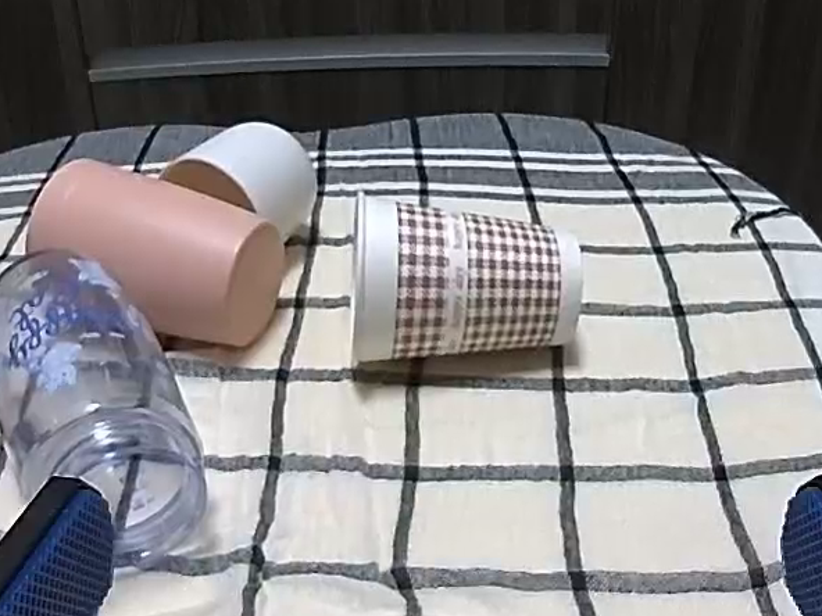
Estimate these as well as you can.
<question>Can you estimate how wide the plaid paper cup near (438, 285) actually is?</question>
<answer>6 centimeters.</answer>
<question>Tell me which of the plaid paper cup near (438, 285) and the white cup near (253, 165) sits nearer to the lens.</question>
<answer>The plaid paper cup.</answer>
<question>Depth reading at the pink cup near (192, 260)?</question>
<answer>34 centimeters.</answer>
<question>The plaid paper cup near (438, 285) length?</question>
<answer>9 centimeters.</answer>
